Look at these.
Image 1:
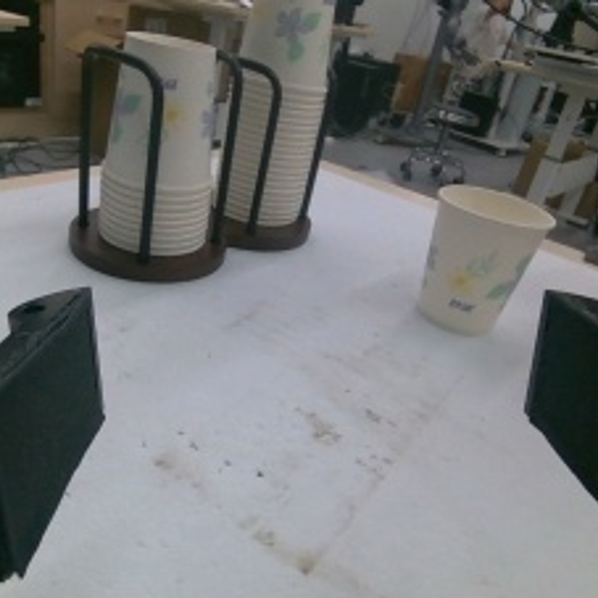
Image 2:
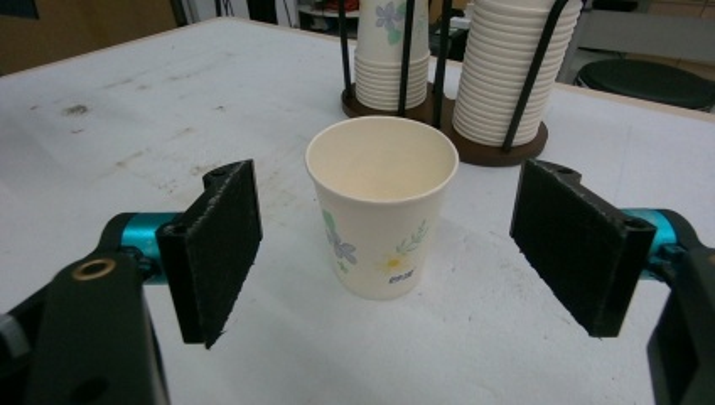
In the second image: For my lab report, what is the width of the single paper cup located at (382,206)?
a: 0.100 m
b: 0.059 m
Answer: b
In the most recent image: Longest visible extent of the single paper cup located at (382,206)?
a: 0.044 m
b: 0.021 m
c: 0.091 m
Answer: c
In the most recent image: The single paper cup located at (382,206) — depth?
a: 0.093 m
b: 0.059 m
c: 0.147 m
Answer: c
